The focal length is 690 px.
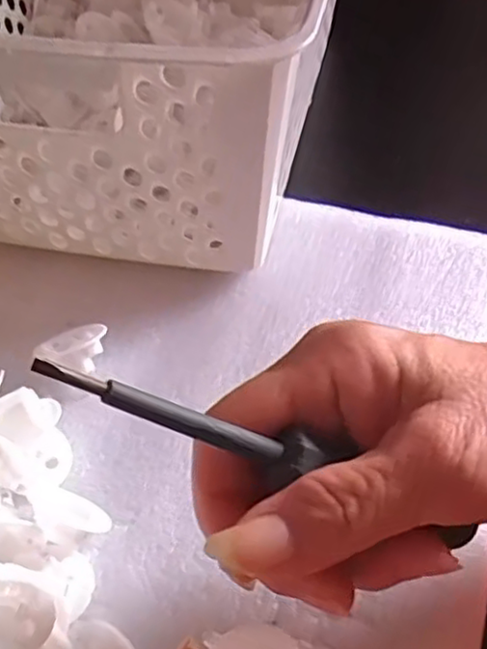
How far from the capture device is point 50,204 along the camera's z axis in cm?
32.8

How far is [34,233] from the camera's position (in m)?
0.348

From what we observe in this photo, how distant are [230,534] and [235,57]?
0.164m

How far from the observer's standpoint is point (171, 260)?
0.346 metres

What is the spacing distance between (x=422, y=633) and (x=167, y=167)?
0.208 metres

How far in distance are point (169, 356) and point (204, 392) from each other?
28 millimetres

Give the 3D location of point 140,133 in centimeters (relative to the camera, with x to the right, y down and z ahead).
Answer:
(-4.0, -7.1, 28.9)

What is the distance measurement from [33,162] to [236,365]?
121 millimetres

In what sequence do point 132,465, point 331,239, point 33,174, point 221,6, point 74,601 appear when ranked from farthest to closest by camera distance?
point 221,6 → point 331,239 → point 33,174 → point 132,465 → point 74,601

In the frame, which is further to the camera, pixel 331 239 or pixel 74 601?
pixel 331 239

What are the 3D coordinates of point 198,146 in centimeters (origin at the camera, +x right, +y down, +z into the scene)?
(-1.8, -6.6, 28.8)

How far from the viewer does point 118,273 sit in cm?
35.2

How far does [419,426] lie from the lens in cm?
17.1

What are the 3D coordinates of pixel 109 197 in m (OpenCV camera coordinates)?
(-0.059, -0.052, 0.317)

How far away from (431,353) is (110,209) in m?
0.183

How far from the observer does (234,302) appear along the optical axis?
13.38 inches

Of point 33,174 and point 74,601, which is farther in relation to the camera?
point 33,174

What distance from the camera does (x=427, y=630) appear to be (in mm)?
234

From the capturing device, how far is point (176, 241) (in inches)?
13.11

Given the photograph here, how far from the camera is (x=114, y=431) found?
0.290 meters

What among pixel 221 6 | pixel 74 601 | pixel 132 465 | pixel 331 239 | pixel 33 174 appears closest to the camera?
pixel 74 601

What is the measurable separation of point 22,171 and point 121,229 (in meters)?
0.048

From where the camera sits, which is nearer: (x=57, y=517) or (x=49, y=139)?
(x=57, y=517)
